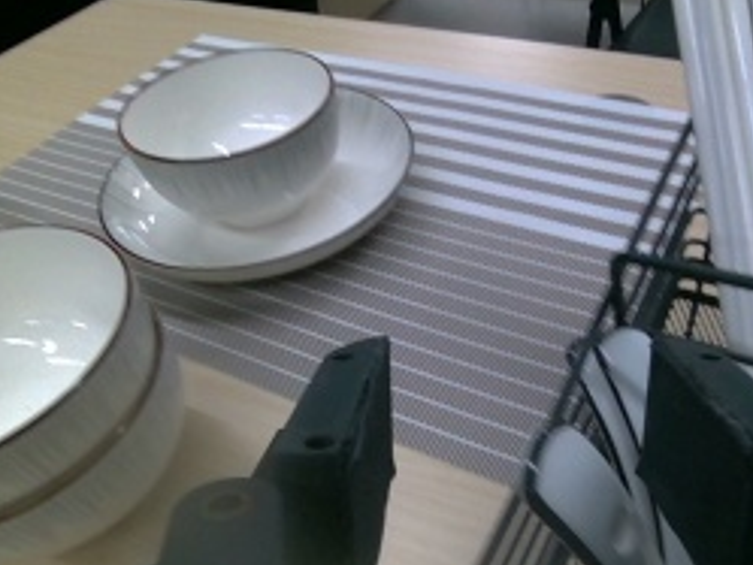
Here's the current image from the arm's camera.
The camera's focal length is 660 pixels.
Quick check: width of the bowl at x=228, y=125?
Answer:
112 mm
